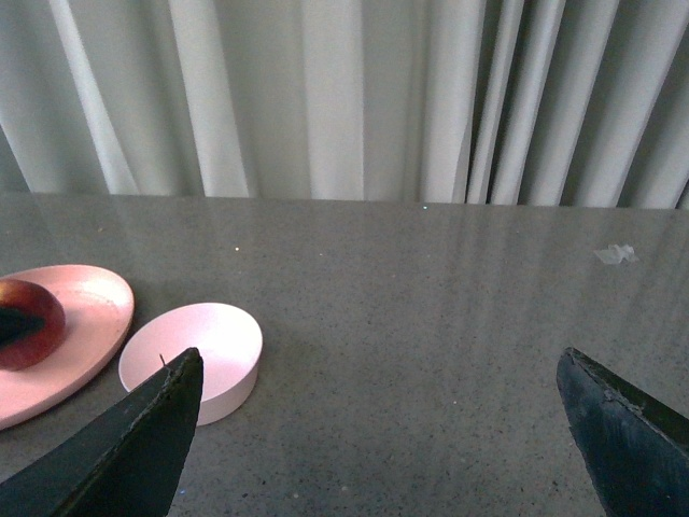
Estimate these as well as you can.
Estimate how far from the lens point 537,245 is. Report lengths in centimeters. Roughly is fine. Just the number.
60

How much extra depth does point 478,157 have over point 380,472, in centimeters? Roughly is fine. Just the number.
34

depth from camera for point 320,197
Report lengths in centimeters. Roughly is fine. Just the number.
74

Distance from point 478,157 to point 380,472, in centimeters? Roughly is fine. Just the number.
50

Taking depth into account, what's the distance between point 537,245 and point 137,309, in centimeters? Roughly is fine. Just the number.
53

